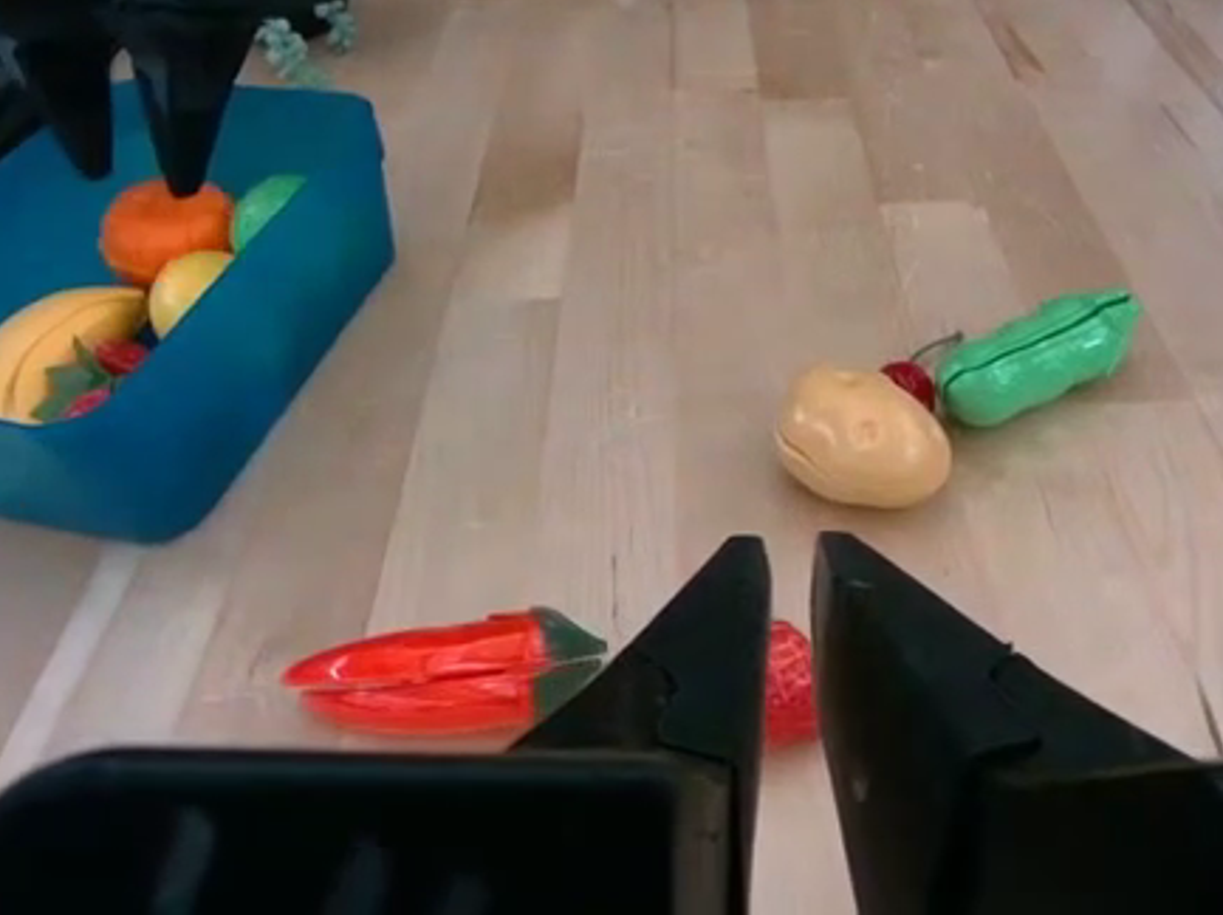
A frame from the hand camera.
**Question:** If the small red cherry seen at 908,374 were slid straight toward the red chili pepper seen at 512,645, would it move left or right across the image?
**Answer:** left

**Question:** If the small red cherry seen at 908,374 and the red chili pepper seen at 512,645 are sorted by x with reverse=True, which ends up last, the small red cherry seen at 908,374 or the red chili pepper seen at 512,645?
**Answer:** the red chili pepper

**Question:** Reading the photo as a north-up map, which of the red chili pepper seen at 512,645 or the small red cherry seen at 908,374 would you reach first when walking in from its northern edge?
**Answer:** the small red cherry

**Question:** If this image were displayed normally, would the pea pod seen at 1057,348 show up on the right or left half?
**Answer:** right

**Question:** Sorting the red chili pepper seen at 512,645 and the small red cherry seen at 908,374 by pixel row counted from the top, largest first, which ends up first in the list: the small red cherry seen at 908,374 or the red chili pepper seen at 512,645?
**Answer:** the red chili pepper

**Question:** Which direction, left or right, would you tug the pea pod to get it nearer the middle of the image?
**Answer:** left

